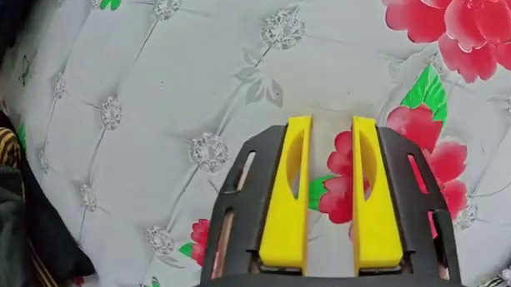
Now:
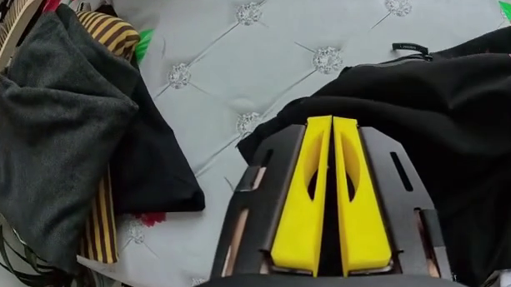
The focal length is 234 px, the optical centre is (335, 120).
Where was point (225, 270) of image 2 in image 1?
on the gripper
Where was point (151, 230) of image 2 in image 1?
out of view
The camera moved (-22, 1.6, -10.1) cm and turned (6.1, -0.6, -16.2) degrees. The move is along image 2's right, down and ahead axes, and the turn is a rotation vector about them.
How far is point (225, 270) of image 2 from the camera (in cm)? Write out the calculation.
Same point in image 1: it moves with the camera, so can't triangulate
Depth by eye: about 5.6 cm
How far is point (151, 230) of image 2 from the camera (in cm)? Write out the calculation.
Same point in image 1: out of view, so can't triangulate
Depth by eye: about 24.7 cm
